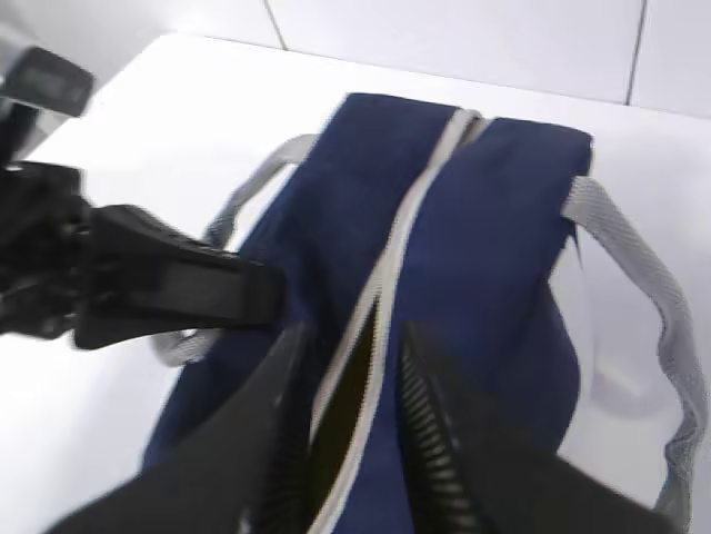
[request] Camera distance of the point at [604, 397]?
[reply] 14.2 inches
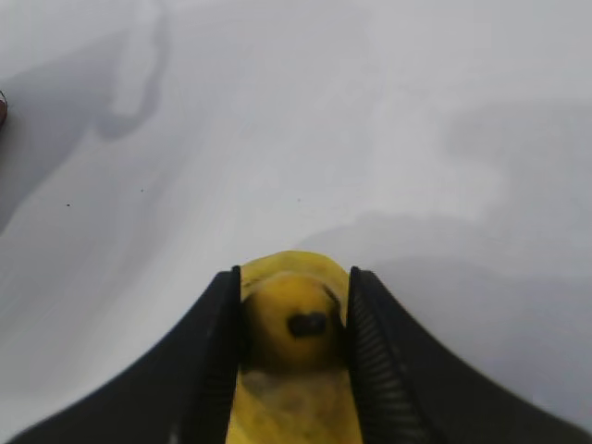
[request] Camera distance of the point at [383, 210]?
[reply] 8.9 inches
